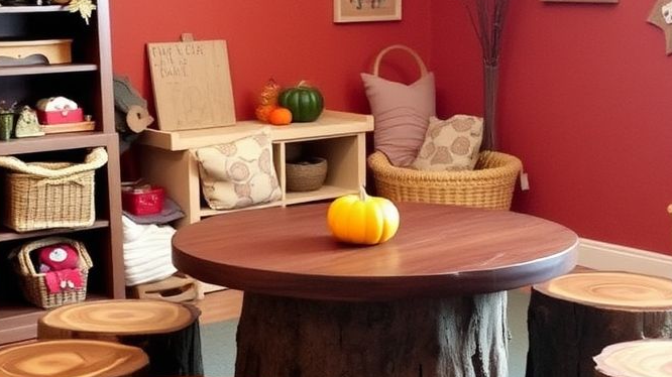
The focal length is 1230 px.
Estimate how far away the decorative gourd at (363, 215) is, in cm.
311.9
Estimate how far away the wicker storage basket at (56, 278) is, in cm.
468.8
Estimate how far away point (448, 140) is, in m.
5.793
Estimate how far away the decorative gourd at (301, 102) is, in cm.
558.2
